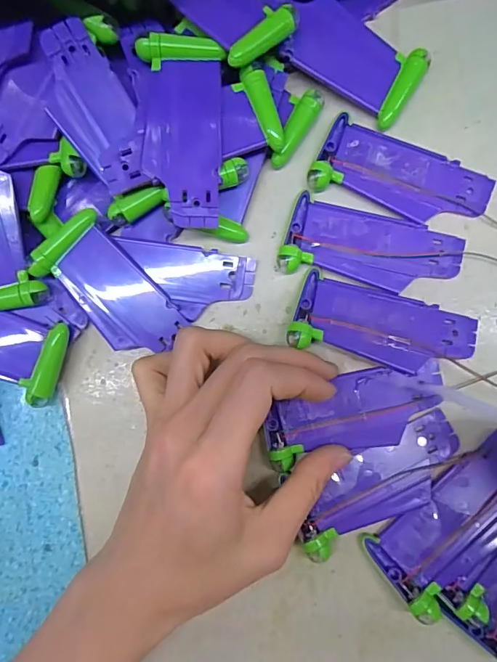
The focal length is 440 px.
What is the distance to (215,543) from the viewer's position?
17.3 centimetres

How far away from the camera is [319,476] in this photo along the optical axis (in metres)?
0.201

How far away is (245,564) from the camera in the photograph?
0.181 m

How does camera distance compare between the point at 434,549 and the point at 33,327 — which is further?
the point at 33,327

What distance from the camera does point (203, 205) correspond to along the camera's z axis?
21.1 centimetres

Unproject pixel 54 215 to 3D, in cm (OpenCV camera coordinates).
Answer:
(-10.4, -6.2, 23.3)

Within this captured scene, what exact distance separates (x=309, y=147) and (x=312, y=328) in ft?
0.329

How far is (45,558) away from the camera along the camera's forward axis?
0.227 metres

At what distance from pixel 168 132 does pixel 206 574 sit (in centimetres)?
19.9

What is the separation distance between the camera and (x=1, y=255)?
8.57 inches

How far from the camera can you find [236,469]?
168mm

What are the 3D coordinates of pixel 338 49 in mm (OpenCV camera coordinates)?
(47, -146, 227)

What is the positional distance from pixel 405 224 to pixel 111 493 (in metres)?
0.208

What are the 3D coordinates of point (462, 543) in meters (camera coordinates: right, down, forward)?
(0.101, 0.101, 0.207)

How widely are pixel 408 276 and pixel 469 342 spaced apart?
0.147 feet

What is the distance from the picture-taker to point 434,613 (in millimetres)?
199

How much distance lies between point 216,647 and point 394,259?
21.6 centimetres

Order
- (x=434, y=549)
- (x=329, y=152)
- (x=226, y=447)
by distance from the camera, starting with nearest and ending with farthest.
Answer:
(x=226, y=447), (x=434, y=549), (x=329, y=152)

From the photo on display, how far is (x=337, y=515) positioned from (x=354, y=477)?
0.020 metres

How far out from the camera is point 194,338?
19.7 centimetres

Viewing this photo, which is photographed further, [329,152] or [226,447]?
[329,152]

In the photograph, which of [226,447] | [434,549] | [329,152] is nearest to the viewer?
[226,447]

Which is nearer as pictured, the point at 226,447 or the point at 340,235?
the point at 226,447
